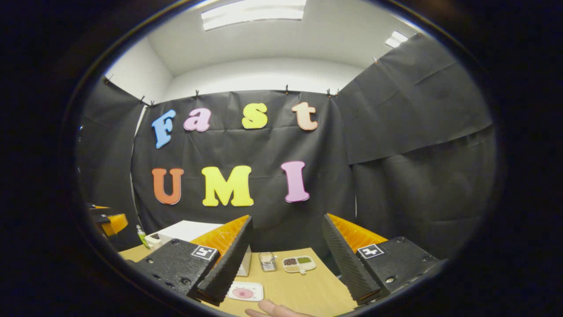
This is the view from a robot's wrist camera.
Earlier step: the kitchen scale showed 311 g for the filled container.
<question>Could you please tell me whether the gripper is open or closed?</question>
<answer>The gripper is open.</answer>
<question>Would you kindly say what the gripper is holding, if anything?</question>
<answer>Nothing at all</answer>
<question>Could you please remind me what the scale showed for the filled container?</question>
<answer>The scale showed 311 g for the filled container.</answer>
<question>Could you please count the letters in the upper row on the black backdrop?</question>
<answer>There are four letters in the upper row.</answer>
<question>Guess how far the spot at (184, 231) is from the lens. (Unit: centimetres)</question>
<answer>51.4 cm.</answer>
